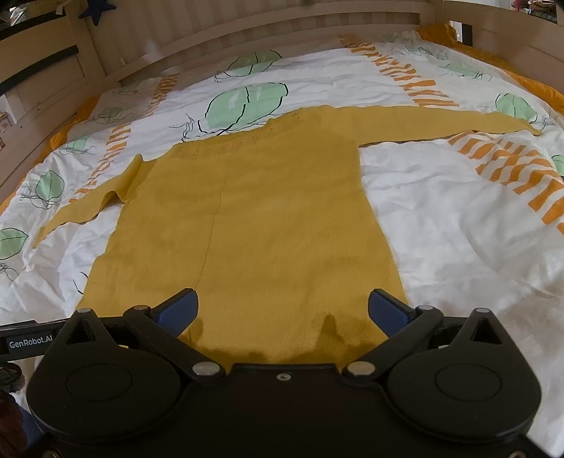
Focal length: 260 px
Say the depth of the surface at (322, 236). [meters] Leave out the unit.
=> 0.261
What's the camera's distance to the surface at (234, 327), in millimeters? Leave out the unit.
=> 217
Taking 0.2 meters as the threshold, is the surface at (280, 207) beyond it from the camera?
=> yes
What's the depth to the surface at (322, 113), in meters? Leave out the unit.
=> 0.454
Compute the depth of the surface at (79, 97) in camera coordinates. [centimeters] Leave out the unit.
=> 94.6
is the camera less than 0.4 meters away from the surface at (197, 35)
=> no
